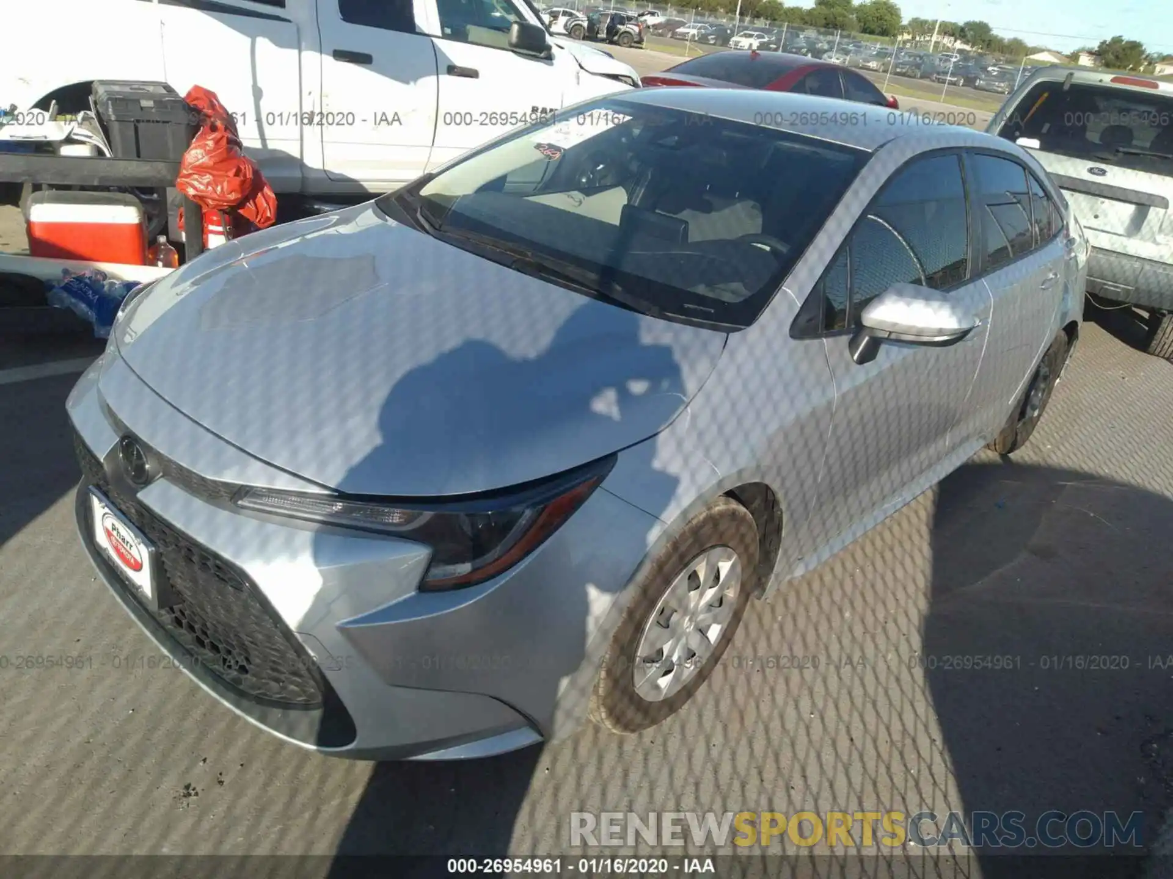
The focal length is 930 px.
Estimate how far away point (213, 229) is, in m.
4.59
